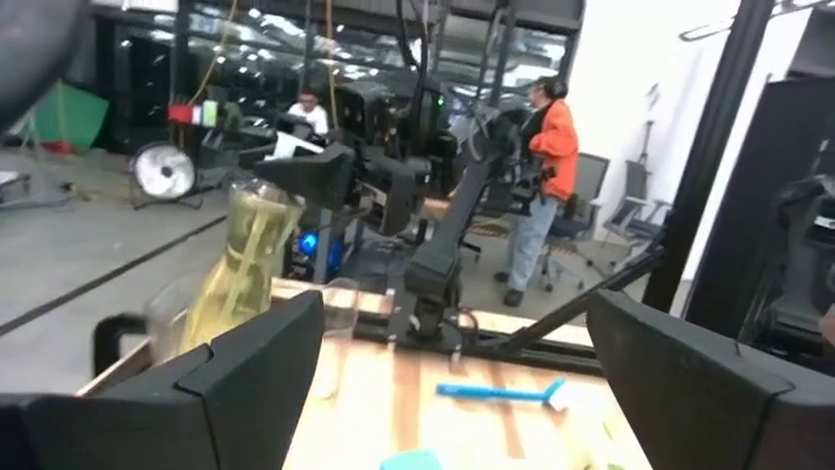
<question>What's the left-right separation from the fingertips to the bottle at pixel column 265, row 213?</question>
<answer>0.14 meters left</answer>
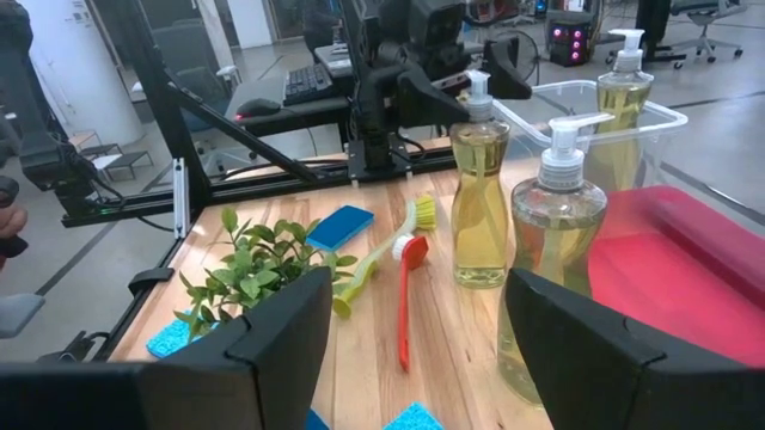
<question>What's the left-right separation from the fingertips to the bottle at pixel column 482, row 135?</question>
<answer>0.09 meters right</answer>
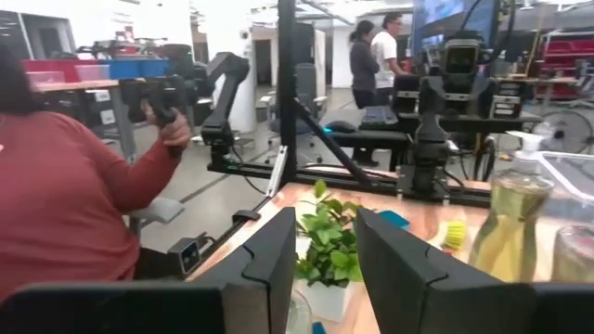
<question>What's the left-right separation from the fingertips to the bottle at pixel column 504, row 246?</question>
<answer>0.26 meters right</answer>
